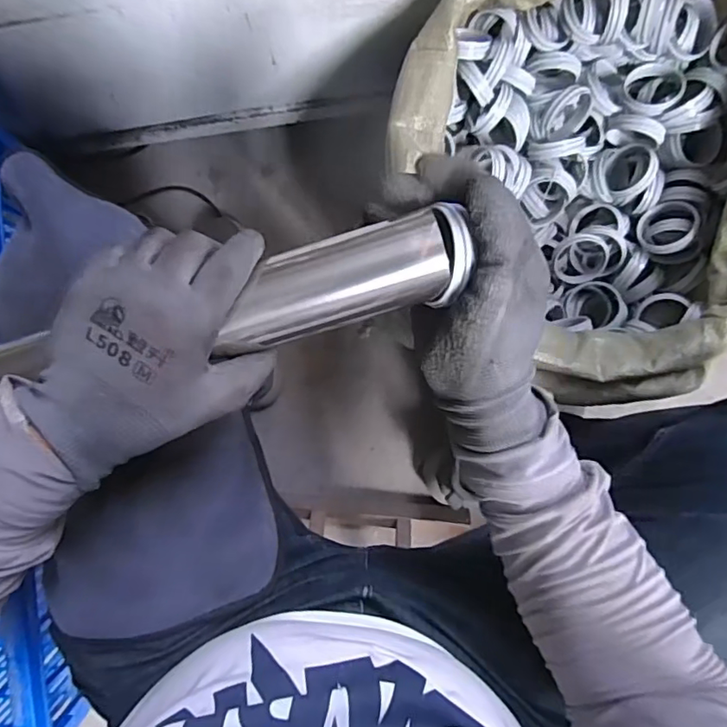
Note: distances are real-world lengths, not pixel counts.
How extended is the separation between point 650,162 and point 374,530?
0.609 metres

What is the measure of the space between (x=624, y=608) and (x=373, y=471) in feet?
1.782

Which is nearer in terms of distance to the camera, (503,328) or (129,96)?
(503,328)

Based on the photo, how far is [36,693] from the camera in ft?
1.602

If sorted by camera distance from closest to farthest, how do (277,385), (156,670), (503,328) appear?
(503,328) → (156,670) → (277,385)

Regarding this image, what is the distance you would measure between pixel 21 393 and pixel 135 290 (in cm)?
8.6

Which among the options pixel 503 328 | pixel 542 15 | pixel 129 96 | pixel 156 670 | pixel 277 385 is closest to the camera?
pixel 503 328

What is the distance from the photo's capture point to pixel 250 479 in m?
0.443

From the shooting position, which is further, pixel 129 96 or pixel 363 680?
pixel 129 96

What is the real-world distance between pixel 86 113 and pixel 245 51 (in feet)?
0.804

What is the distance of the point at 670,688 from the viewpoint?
32.3cm

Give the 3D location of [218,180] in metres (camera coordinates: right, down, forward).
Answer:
(-0.234, -0.290, 0.864)

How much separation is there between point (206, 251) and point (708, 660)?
0.381m

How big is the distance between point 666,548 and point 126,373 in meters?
0.406

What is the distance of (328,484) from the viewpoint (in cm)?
86.8

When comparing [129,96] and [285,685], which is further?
[129,96]

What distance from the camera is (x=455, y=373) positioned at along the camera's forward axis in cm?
33.1

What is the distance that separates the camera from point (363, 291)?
1.113 feet

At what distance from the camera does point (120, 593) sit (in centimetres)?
38.3

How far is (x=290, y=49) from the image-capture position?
2.035 ft

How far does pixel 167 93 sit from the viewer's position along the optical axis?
0.706m

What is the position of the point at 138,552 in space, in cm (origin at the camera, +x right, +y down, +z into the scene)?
(-16.8, 14.1, 38.8)

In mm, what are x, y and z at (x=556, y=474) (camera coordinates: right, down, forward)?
(116, 68, 342)
